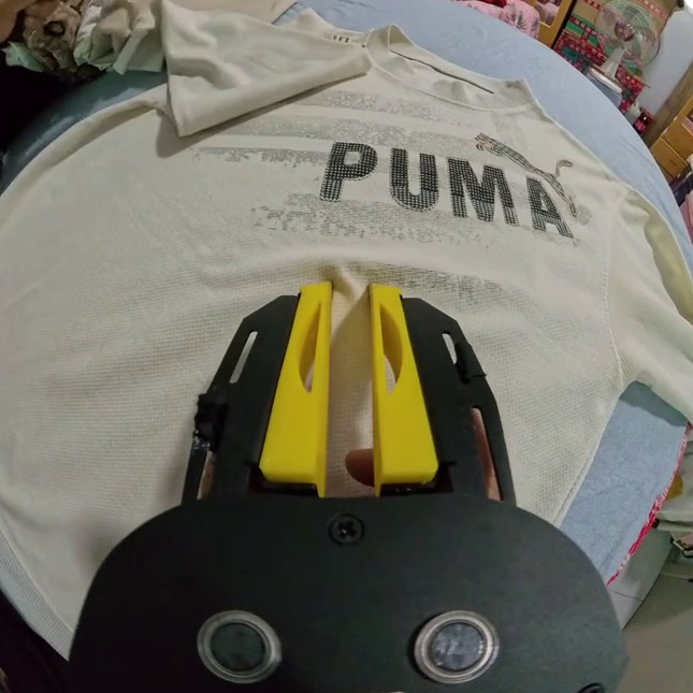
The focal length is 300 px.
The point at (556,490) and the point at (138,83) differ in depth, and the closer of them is the point at (556,490).
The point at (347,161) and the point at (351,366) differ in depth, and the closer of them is the point at (351,366).
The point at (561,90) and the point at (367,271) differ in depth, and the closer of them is the point at (367,271).
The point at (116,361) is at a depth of 16.8 cm.
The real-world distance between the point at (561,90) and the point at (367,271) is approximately 50.7 cm.
